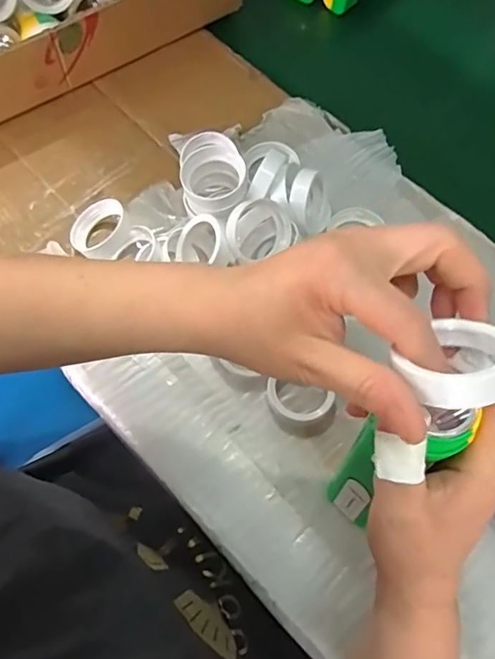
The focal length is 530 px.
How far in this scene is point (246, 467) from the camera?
0.397 metres

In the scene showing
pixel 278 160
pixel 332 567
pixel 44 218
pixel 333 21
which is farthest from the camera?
pixel 333 21

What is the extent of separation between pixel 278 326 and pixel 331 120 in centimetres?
35.2

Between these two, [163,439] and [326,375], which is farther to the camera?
[163,439]

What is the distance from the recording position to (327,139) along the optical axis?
51.7 centimetres

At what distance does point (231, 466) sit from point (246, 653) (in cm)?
15.4

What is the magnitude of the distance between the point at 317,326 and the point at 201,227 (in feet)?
0.733

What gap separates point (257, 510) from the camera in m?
0.388

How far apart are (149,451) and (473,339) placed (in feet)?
0.846

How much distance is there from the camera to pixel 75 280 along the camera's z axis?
0.284m

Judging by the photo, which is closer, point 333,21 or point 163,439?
point 163,439

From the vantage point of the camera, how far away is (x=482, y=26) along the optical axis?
68.2 centimetres

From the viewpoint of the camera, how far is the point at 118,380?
0.419 m

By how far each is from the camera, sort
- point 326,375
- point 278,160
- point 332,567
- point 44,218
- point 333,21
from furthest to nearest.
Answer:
point 333,21 → point 44,218 → point 278,160 → point 332,567 → point 326,375

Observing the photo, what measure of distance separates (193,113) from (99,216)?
15.2cm

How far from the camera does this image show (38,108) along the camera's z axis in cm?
52.5

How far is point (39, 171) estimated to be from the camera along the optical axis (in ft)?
1.650

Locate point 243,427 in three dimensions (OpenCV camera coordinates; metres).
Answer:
(-0.003, 0.076, 0.408)

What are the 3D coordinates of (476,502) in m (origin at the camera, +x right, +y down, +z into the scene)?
(0.111, 0.084, 0.255)

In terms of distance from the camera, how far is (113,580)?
23.4 centimetres

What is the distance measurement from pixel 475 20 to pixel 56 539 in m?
0.759

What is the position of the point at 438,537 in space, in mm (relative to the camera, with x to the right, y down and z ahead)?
(94, 103, 259)
